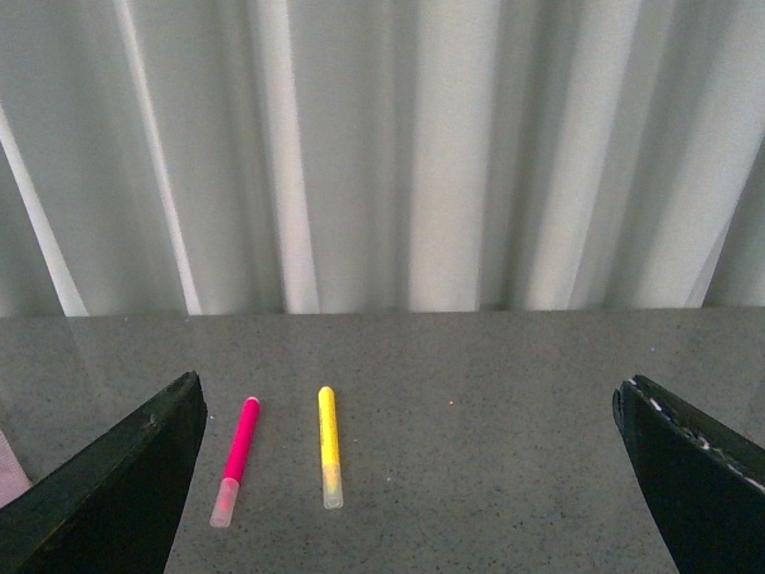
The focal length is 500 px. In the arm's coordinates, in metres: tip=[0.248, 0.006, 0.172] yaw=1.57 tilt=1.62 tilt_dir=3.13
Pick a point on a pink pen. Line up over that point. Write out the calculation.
Pink pen: pixel (233, 467)
Where the gripper would land: below the image
Gap right in the image ≈ -0.125 m
Gap up in the image ≈ 0.228 m
Image right, in the arm's axes = (cos(yaw), sin(yaw)) = (cos(1.57), sin(1.57)) = (0.001, 1.000)
Image up, in the arm's axes = (-sin(yaw), cos(yaw)) = (-1.000, 0.001)
Move = gap right × image right + gap up × image up = -0.125 × (0.001, 1.000) + 0.228 × (-1.000, 0.001) = (-0.228, -0.125) m
Goal = tip + move = (0.248, 0.006) + (-0.228, -0.125) = (0.020, -0.119) m
Length of the move = √((-0.228)² + (-0.125)²) = 0.260 m
Lined up before moving (within 0.02 m)? 0.260 ≥ 0.02, so no
